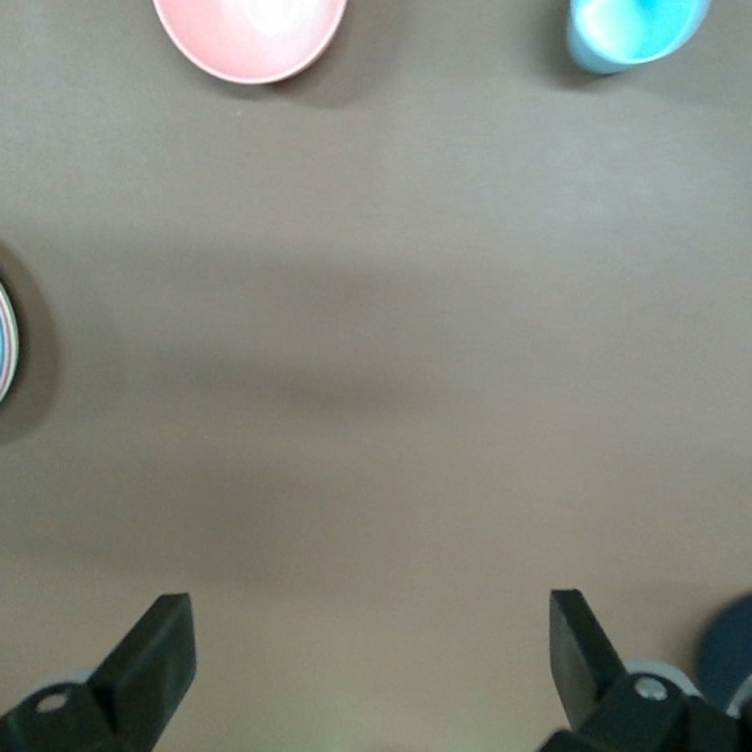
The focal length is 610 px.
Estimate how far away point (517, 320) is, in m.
0.495
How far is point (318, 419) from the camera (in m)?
0.530
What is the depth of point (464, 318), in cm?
49.8
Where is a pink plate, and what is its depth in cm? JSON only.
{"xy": [242, 39], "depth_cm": 44.7}
